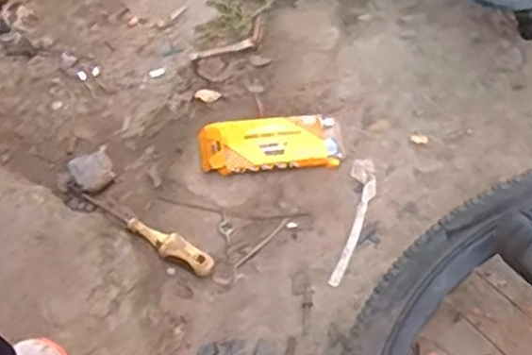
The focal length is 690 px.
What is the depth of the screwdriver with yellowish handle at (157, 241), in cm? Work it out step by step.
Endpoints: (85, 202), (214, 267)
Real size ~ 17.6 cm
Size in the image = sqrt((214 - 85)**2 + (267 - 202)**2) = 144 px
Depth = focal length * real size / size in the image = 690 * 17.6 / 144 = 84.3 cm
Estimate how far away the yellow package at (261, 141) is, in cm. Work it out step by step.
Endpoints: (197, 149), (340, 139)
Real size ~ 18.7 cm
Size in the image = sqrt((340 - 197)**2 + (149 - 139)**2) = 143 px
Depth = focal length * real size / size in the image = 690 * 18.7 / 143 = 90.2 cm
